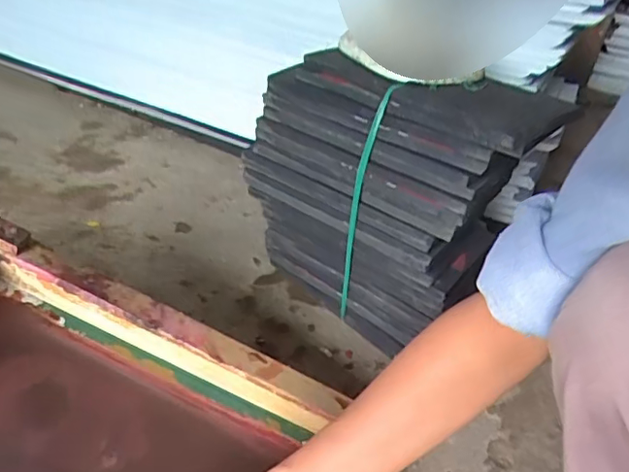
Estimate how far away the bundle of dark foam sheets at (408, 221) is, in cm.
70.7
